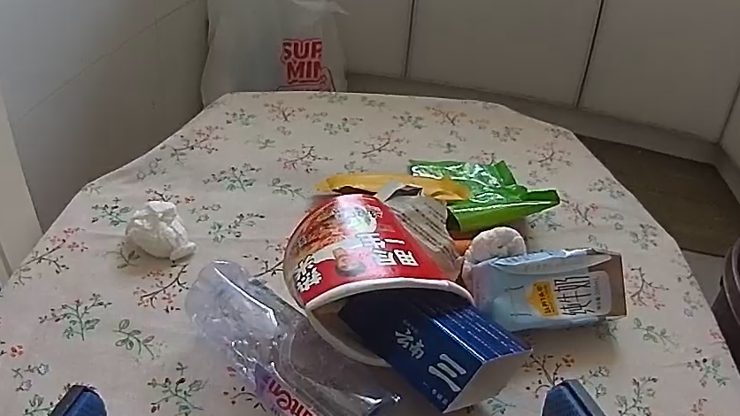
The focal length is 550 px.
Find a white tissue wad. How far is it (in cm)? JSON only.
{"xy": [157, 231], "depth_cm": 42.9}
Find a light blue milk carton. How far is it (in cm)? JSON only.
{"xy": [553, 288], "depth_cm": 37.7}
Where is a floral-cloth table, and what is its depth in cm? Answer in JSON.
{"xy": [88, 328], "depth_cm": 37.5}
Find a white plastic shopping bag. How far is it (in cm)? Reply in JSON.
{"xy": [270, 19], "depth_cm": 93.8}
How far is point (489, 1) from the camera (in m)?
1.025
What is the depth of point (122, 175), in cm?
53.1
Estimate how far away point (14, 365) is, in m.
0.338
